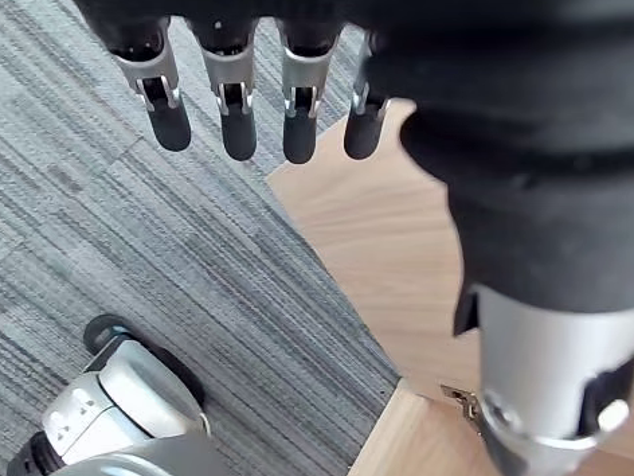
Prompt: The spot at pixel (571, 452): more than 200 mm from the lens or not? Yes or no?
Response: no

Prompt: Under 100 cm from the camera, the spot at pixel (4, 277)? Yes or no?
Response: yes

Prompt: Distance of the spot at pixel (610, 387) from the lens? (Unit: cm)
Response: 6.7 cm

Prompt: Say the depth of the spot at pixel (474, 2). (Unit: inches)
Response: 1.8 in

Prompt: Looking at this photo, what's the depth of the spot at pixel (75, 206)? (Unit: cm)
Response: 53.1 cm

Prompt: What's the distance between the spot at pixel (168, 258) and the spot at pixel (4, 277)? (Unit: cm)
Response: 20.0 cm

